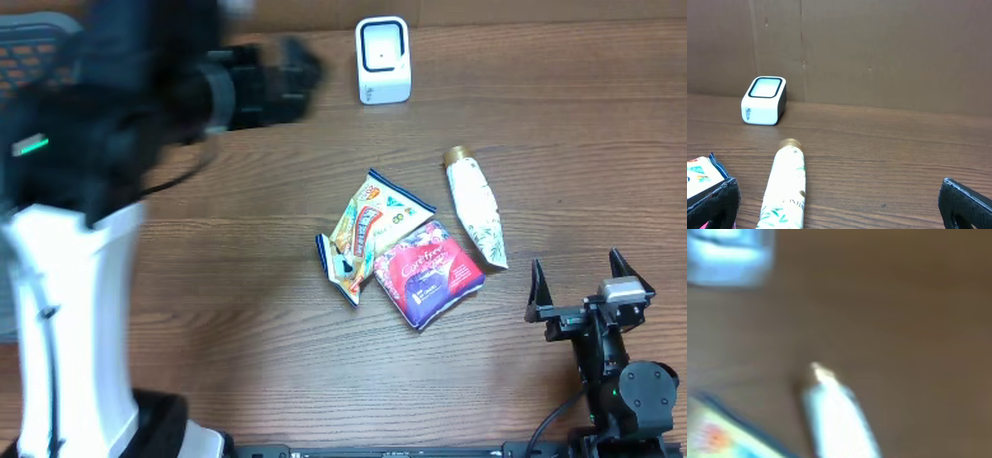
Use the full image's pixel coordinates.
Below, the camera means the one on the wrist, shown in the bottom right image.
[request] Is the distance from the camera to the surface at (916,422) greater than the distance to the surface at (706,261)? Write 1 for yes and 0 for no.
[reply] 1
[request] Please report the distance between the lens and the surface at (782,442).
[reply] roughly 562 mm
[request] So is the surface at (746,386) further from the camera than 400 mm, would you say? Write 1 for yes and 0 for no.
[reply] 1
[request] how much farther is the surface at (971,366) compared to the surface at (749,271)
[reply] roughly 208 mm
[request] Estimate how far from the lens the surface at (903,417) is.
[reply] roughly 673 mm
